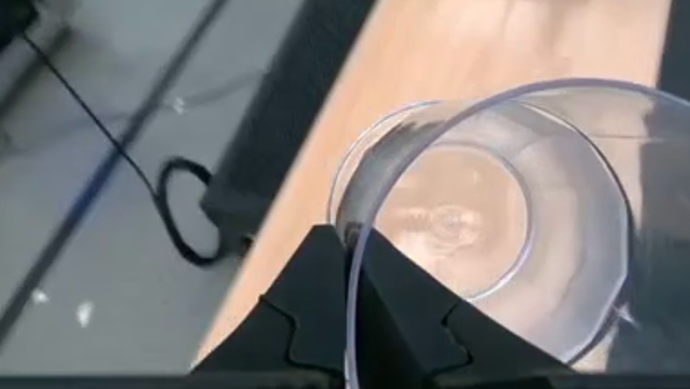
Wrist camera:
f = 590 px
Can you tell how far the point at 0,184 is from the camera? No need to be exact. 1.8 meters
What's the camera's distance to the point at 129,62? No need to be exact. 1.9 meters
How far does the point at 0,184 sit from the point at 155,77? No need to be exact. 0.6 meters
Is it more than 1 meter from the camera to the point at 15,224? Reply YES or NO. YES
Range to the point at 280,29? No need to be exact. 1.9 meters
